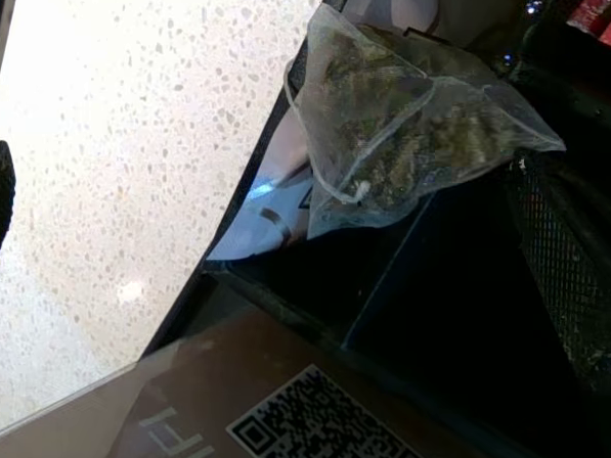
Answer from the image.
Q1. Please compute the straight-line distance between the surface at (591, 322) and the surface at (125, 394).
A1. around 11.0 centimetres

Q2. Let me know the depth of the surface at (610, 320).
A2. around 10.0 centimetres

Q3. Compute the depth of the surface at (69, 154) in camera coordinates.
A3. around 34.4 centimetres

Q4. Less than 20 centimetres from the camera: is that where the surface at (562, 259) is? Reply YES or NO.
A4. YES

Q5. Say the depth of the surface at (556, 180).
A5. around 11.8 centimetres

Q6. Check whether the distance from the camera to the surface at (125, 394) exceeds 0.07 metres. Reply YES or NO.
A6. YES

